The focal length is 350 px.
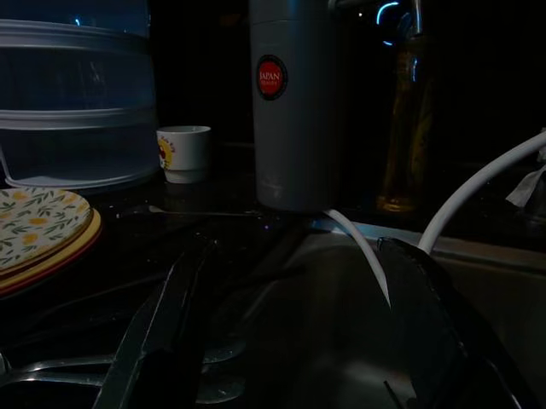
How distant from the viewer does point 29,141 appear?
50.2 centimetres

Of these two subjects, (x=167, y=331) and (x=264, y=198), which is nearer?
(x=167, y=331)

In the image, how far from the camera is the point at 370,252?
0.40 m

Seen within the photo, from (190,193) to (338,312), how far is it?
259 millimetres

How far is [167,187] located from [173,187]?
11 mm

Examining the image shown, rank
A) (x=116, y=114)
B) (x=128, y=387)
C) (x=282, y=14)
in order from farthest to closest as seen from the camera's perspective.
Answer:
(x=116, y=114)
(x=282, y=14)
(x=128, y=387)

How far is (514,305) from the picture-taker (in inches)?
14.49

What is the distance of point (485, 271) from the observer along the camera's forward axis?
37.3cm

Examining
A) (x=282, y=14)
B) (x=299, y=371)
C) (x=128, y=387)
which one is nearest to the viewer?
(x=128, y=387)

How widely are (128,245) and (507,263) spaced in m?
0.40

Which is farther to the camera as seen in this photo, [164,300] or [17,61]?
[17,61]

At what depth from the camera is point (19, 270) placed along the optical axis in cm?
26.2

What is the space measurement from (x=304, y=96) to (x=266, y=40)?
0.07 m

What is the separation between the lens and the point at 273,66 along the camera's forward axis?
37.9 centimetres

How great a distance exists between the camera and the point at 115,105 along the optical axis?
520 millimetres

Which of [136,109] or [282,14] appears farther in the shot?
[136,109]

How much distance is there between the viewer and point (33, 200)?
0.39 metres

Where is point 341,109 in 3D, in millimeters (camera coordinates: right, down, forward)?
(81, -96, 396)

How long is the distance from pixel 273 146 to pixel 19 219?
0.28 m

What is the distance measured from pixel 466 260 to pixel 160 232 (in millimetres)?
337

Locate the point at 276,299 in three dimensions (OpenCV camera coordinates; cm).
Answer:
(0.7, 10.7, 34.9)

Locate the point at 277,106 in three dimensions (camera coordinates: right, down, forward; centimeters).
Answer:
(0.8, -9.8, 39.1)

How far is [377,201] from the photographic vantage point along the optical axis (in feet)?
1.49
